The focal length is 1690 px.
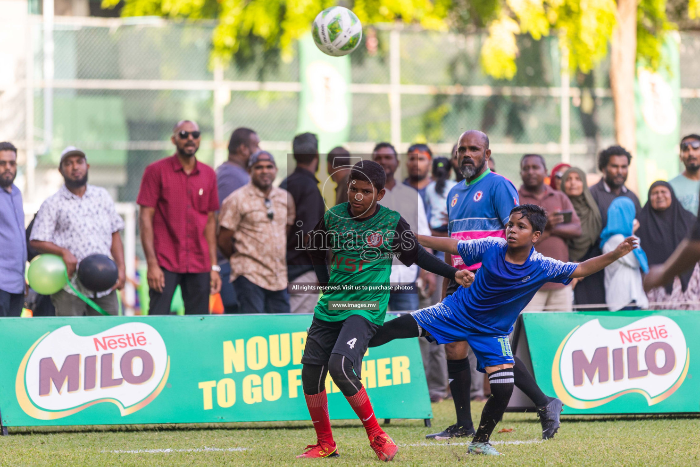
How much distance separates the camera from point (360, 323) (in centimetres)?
1127

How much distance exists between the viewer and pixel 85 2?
145ft

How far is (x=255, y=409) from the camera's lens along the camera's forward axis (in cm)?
1435

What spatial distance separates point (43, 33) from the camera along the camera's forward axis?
34.4 m

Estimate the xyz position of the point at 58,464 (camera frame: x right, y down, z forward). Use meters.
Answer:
(-1.89, 1.50, 10.98)

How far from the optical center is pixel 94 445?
12.7m

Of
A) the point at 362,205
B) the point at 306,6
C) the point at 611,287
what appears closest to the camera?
the point at 362,205

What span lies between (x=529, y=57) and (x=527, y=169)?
68.9 feet

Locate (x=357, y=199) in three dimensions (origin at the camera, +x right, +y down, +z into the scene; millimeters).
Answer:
(52, -228, 11203)

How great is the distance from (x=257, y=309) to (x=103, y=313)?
1522 mm

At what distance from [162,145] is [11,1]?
9.91 meters

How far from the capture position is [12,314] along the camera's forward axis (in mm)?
16130

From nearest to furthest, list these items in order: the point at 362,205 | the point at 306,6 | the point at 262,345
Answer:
the point at 362,205
the point at 262,345
the point at 306,6

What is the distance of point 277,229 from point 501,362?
6.01 meters

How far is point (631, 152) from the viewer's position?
3755 centimetres

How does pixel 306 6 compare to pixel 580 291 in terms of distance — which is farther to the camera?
pixel 306 6

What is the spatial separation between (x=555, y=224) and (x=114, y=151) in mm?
18371

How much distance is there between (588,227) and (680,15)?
1160 inches

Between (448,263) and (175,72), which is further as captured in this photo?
(175,72)

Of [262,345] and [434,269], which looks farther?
[262,345]

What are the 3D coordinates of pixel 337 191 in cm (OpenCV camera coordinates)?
(-13, -46, 1845)

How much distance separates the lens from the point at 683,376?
15536mm

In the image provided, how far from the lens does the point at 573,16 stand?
37.6 metres
